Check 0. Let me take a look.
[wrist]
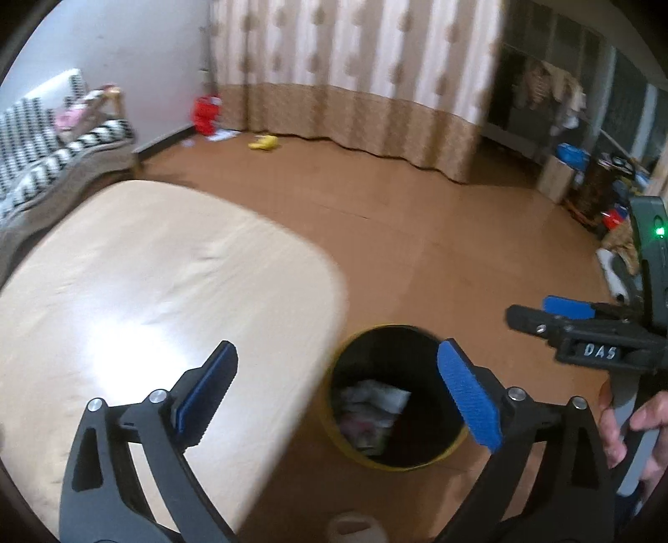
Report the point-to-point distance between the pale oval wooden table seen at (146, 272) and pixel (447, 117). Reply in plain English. Best guess: 160.7 centimetres.
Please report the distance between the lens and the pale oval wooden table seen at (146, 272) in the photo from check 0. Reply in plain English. Its depth is about 21.1 centimetres.
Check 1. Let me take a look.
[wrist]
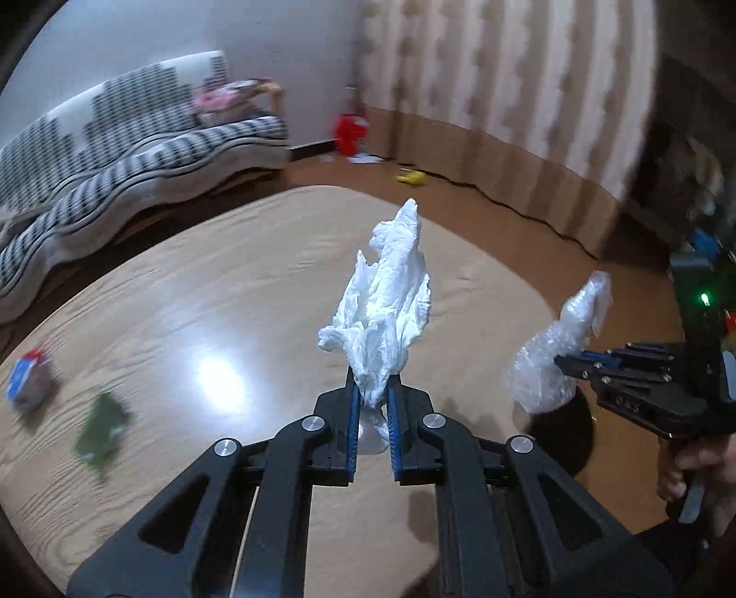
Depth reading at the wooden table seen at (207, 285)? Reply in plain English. About 30.9 centimetres from the camera.
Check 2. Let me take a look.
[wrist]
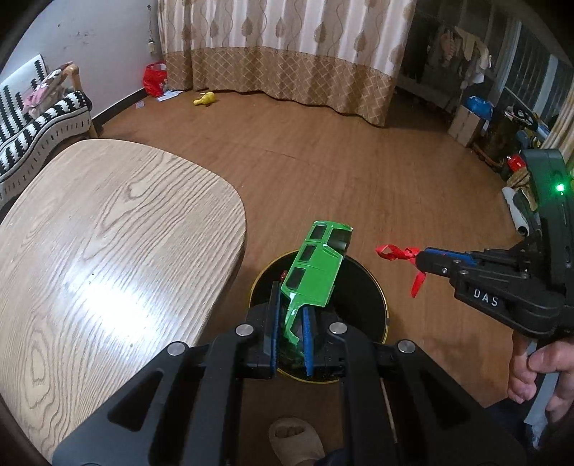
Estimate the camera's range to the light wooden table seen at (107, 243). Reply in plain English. Close to 16.3 centimetres.
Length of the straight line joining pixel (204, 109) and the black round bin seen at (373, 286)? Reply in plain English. That's roughly 152.9 centimetres.
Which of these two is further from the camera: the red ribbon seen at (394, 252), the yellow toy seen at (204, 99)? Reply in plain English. The yellow toy is deeper.
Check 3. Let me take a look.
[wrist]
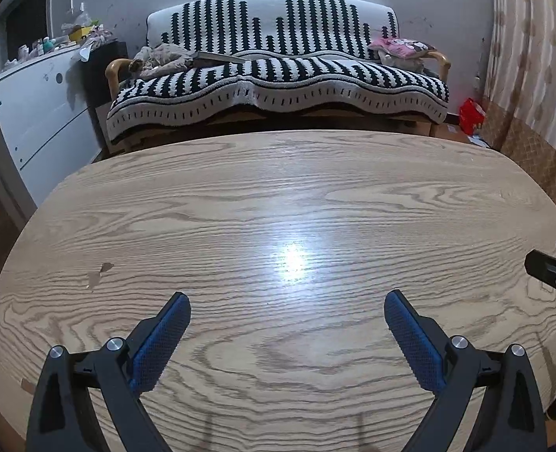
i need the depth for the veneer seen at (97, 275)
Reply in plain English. Maybe 21.1 centimetres.
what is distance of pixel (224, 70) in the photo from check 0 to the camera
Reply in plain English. Looks like 140.2 centimetres.
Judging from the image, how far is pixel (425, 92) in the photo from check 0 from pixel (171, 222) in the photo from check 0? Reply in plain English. Just about 150.8 centimetres.
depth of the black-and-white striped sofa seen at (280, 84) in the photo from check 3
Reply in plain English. About 81.7 centimetres.
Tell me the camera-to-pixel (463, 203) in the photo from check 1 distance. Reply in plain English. Roughly 157.0 centimetres from the viewpoint.
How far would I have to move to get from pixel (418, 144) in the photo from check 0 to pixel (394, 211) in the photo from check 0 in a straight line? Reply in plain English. Close to 64.4 centimetres.
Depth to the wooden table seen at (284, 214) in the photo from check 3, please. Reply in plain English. 26.8 centimetres, roughly.
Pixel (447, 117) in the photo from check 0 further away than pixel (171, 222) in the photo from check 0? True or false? true
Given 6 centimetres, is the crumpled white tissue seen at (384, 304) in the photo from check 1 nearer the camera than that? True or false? false
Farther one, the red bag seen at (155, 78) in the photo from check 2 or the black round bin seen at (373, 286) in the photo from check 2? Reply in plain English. The red bag is further away.
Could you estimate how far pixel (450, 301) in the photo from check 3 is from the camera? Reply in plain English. Around 18.0 centimetres.
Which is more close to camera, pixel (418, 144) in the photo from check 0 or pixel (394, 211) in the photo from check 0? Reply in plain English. Pretty sure it's pixel (394, 211) in the photo from check 0.
